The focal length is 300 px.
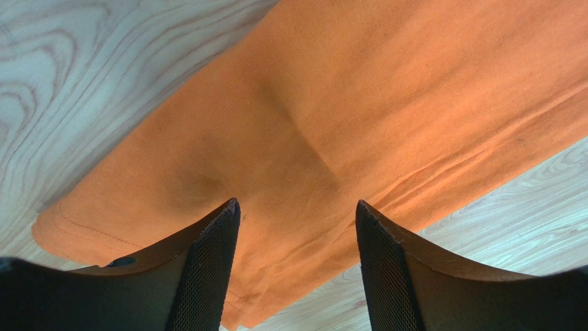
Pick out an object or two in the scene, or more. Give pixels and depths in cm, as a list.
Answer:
- table [83,69]: 11.8 cm

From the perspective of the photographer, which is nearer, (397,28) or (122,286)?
(122,286)

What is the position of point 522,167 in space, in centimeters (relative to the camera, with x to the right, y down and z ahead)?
(13.1, -0.1, 17.2)

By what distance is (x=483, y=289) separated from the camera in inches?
1.81

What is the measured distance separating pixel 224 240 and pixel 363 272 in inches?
2.38

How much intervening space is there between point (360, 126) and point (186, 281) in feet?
0.336

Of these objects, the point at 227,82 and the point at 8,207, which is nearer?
the point at 227,82

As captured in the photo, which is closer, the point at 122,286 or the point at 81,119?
the point at 122,286

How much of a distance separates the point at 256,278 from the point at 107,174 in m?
0.113

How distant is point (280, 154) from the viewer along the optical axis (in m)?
0.148

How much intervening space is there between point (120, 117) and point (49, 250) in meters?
0.080

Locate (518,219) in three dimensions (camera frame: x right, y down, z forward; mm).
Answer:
(169, 39, 226)

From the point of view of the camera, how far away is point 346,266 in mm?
210

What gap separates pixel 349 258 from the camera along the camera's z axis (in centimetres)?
20.7

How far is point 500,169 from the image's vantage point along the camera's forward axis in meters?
0.172

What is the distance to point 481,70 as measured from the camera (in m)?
0.137

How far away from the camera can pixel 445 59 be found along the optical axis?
13.1 centimetres

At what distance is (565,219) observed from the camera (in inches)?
9.25
